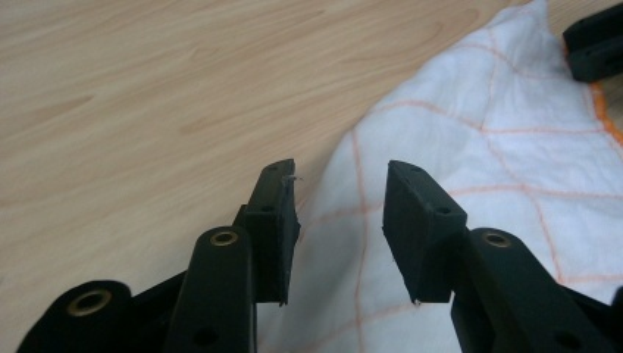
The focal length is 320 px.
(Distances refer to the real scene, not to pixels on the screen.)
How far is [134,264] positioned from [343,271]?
9.3 cm

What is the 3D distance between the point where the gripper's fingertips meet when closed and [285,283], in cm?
4.0

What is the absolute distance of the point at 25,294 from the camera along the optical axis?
0.131 meters

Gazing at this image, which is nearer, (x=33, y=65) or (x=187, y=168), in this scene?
(x=187, y=168)

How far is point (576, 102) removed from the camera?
21.3cm

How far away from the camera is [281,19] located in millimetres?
242

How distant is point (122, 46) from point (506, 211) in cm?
25.9

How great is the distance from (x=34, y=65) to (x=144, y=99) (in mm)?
80

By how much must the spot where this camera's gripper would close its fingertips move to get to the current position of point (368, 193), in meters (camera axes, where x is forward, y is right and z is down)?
(0.047, 0.018, 0.002)

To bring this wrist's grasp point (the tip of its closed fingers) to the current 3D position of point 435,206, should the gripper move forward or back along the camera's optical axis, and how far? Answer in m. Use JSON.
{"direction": "back", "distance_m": 0.037}

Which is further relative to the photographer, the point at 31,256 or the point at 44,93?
the point at 44,93

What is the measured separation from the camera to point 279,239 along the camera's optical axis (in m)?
0.078

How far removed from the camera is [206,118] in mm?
186

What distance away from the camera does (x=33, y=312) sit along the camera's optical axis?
128 millimetres

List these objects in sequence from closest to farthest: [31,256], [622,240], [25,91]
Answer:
[31,256] < [622,240] < [25,91]

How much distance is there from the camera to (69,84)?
19.5cm

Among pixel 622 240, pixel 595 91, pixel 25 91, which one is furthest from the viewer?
pixel 595 91

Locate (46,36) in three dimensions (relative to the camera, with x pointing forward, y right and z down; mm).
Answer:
(217, -181, -96)

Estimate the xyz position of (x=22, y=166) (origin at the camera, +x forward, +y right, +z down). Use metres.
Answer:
(0.163, -0.148, -0.005)

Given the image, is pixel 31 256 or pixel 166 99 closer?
pixel 31 256

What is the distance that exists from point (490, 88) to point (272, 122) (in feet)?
0.465

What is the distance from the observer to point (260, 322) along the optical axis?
13.1cm

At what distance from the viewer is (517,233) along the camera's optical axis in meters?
0.159

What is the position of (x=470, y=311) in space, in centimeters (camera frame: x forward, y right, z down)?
(6.6, 3.4, 2.8)

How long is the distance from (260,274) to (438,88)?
0.166m

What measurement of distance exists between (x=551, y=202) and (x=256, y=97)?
6.99 inches

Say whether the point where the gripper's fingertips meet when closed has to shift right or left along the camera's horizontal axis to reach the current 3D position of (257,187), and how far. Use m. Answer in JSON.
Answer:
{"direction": "left", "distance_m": 0.025}
